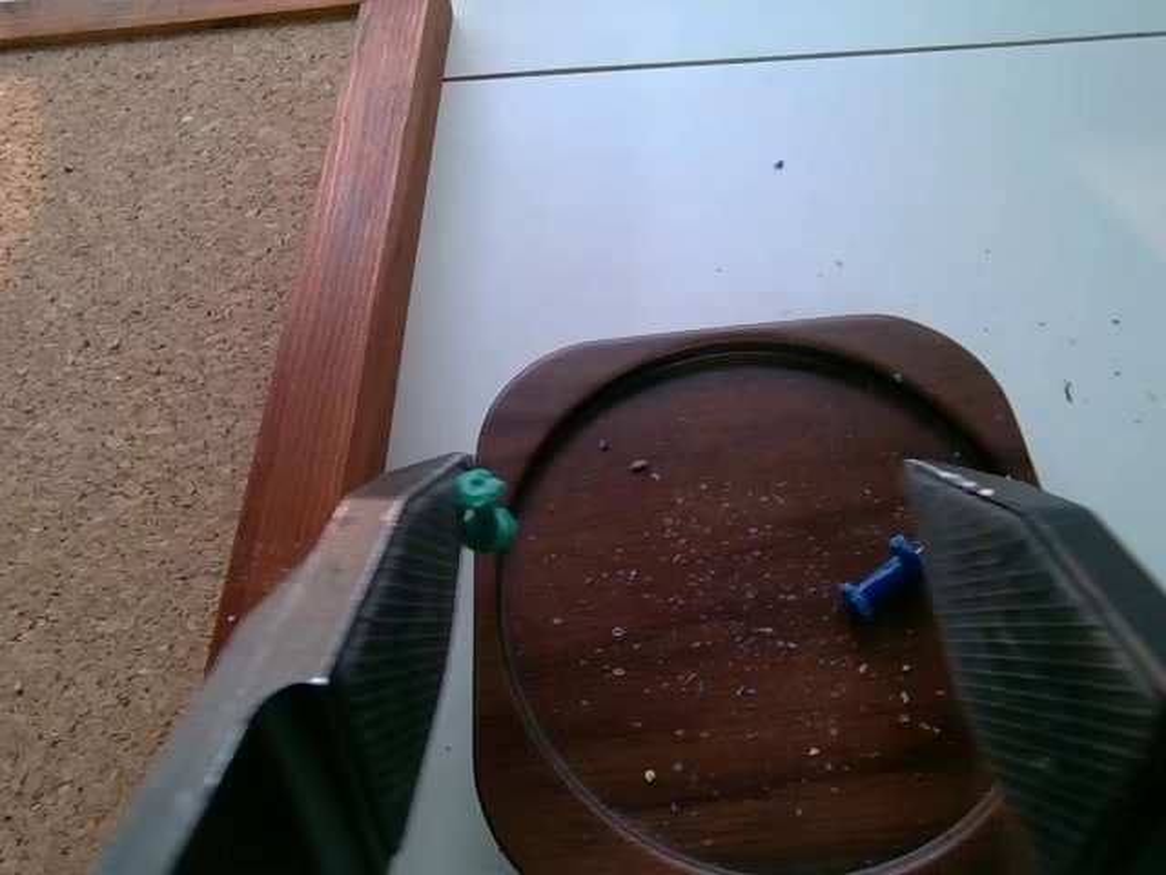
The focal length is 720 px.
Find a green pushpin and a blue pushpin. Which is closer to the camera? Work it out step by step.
Green pushpin: at (480, 511), depth ≈ 9.9 cm
Blue pushpin: at (879, 580), depth ≈ 12.9 cm
Depths: 9.9 < 12.9
Closer to the camera: green pushpin
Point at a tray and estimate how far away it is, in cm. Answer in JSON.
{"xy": [729, 602], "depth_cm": 13.0}
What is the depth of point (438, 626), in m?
0.082
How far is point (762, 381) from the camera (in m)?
0.147
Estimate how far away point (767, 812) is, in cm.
11.4
